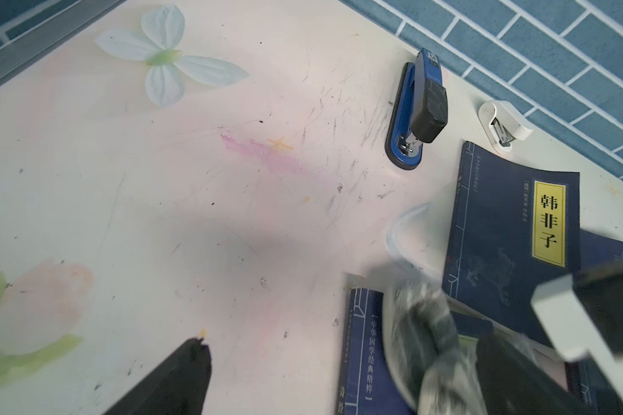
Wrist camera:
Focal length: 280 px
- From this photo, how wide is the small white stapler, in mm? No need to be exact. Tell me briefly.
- About 59 millimetres across.
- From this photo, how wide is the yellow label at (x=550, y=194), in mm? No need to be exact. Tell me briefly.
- About 31 millimetres across.
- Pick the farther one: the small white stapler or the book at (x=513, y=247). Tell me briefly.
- The small white stapler, by depth.
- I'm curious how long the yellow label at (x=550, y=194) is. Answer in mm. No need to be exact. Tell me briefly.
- Best guess, 85 millimetres.
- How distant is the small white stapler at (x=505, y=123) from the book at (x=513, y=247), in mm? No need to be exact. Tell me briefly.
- Approximately 149 millimetres.
